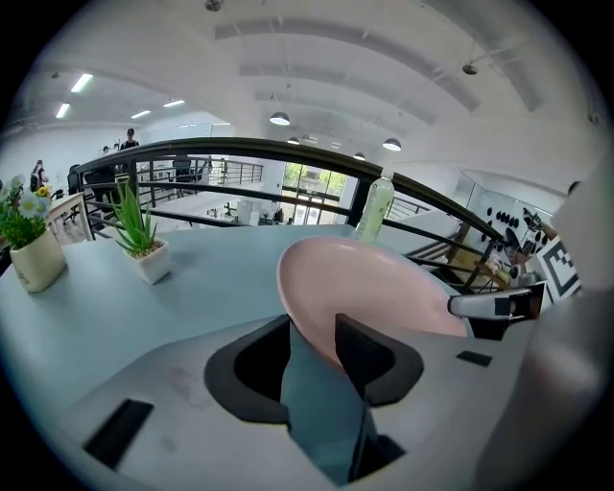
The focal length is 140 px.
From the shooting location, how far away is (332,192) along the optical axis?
24.862 ft

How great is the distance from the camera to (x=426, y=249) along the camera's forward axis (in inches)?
95.94

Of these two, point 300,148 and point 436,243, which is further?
point 436,243

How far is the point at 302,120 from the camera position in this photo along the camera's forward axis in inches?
179.60

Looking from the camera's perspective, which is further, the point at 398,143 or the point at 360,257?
the point at 398,143

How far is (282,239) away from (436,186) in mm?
4795

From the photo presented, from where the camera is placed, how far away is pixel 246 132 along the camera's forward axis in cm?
424.5

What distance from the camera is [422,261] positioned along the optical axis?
0.85 m

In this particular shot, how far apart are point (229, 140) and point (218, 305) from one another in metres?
0.66

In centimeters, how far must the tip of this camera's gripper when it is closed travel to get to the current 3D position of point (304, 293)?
3.9

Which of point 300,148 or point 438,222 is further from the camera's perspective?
point 438,222

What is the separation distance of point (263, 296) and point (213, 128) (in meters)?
6.20

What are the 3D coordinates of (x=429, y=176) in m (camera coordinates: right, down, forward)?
(3.479, -2.001, 3.320)

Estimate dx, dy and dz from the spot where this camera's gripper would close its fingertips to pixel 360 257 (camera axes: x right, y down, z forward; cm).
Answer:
(6.7, -3.5, 10.2)

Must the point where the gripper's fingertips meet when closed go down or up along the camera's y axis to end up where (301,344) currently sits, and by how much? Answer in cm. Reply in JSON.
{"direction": "down", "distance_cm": 4.6}

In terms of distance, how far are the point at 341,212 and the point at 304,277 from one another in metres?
0.58

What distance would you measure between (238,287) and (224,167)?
18.514 ft

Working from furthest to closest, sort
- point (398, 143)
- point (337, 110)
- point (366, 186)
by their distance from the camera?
point (337, 110)
point (398, 143)
point (366, 186)

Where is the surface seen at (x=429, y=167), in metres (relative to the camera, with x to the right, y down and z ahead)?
(3.512, -2.304, 3.276)

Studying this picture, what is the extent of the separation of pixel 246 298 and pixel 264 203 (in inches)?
292.97

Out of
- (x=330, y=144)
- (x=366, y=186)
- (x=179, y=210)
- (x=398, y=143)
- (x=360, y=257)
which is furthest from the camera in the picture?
(x=330, y=144)

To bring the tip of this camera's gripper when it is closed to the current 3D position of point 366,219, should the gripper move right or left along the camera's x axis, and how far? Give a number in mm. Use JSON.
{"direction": "right", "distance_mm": 142}

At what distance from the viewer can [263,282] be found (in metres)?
0.20

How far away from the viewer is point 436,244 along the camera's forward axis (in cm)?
241.0

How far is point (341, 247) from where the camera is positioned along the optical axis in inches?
8.21

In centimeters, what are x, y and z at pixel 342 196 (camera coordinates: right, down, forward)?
(172.0, -259.5, 736.6)

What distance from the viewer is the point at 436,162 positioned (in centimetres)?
298.8
